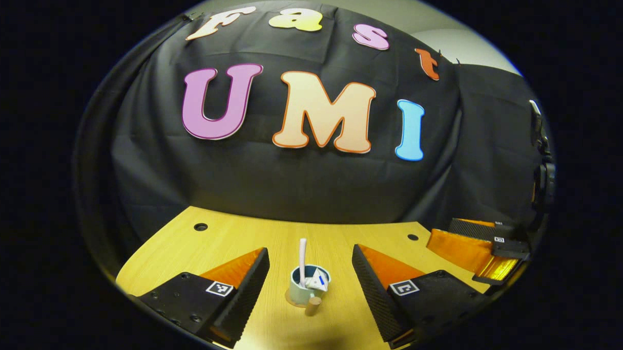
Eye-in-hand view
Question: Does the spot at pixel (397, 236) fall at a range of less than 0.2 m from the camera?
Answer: no

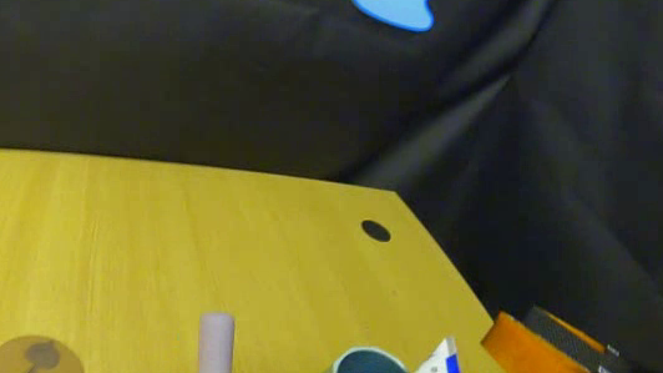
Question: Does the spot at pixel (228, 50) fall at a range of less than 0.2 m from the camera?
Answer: no

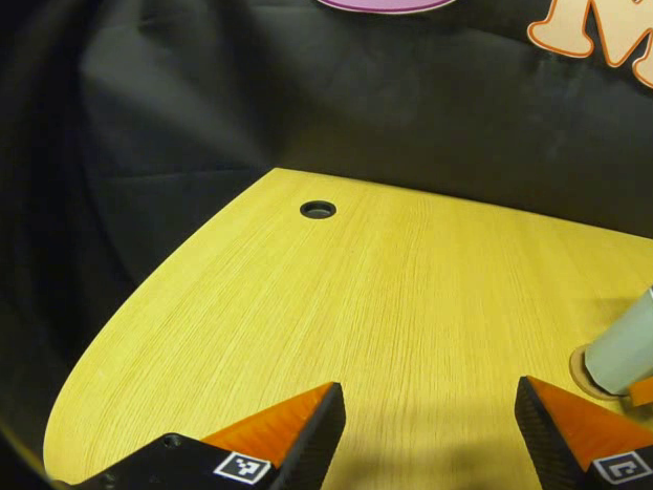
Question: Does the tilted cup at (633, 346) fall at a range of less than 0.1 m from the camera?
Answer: no

